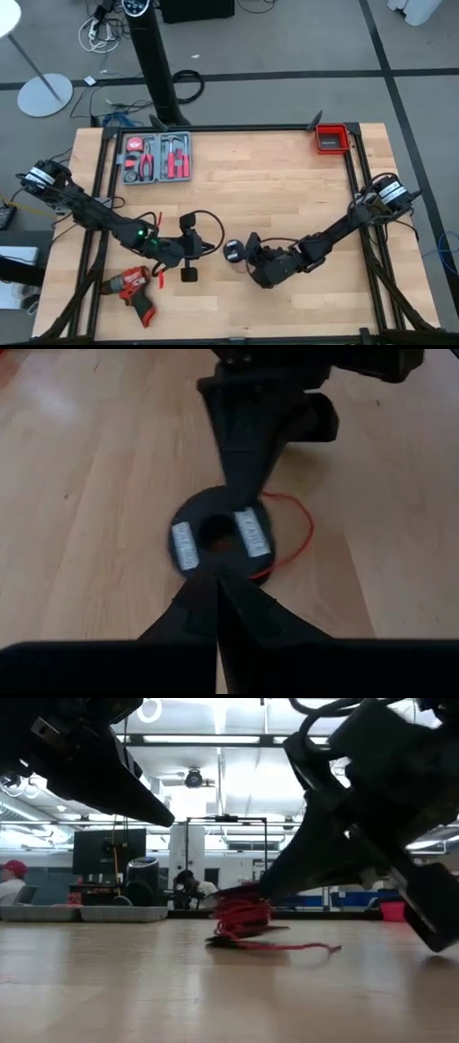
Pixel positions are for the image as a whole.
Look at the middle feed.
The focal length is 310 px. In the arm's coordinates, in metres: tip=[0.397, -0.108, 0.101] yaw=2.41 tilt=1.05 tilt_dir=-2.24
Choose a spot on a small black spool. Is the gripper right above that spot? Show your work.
Small black spool: at (221, 536)
Spot straight below the gripper: (224, 664)
Offset right in the image ≈ 0.004 m
Offset up in the image ≈ 0.072 m
Image right, in the arm's axes = (cos(yaw), sin(yaw)) = (cos(2.41), sin(2.41)) = (-0.744, 0.668)
Image up, in the arm's axes = (-sin(yaw), cos(yaw)) = (-0.668, -0.744)
Move = offset right × image right + offset up × image up = 0.004 × (-0.744, 0.668) + 0.072 × (-0.668, -0.744) = (-0.051, -0.051) m
Goal = tip + move = (0.397, -0.108) + (-0.051, -0.051) = (0.346, -0.159) m
Distance to move = √((-0.051)² + (-0.051)²) = 0.072 m
Lined up (within 0.02 m)? 0.072 ≥ 0.02, so no
